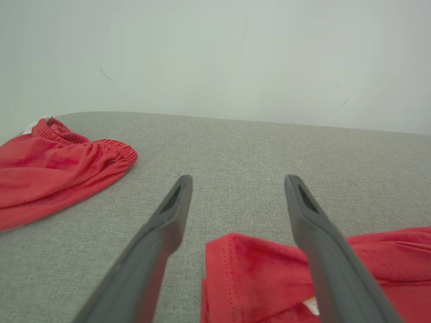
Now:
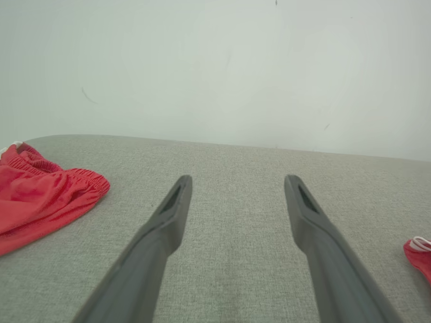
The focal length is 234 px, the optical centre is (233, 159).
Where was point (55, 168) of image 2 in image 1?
[84, 141]
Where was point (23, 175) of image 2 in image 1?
[56, 145]
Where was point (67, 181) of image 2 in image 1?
[99, 150]
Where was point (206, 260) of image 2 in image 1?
[232, 223]
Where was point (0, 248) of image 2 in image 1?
[41, 211]
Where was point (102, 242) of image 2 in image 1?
[135, 206]
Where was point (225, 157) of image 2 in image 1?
[244, 131]
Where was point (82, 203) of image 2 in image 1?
[113, 171]
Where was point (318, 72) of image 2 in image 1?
[337, 45]
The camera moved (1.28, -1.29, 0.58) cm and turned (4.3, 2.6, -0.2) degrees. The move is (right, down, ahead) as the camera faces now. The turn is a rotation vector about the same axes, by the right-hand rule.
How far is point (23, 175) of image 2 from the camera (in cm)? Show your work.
In image 1: (56, 145)
Lens distortion: too large to triangulate
Depth ~ 22.8 cm
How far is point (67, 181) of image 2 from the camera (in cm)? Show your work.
In image 1: (99, 150)
Lens distortion: small
With the camera's turn undone = (99, 150) rotated by (-4.3, -2.6, 0.2) degrees = (85, 167)
Disparity in x = 85 - 67 = 18 px
Pixels from centre = 85 - 233 = -148 px
Depth = (focal length * move right - pixels from centre * move ahead) / disparity = (234 * 1.28 - (-148) * 0.58) / 18 = (299.52 - (-85.84)) / 18 = 385.36 / 18 = 21.4 cm
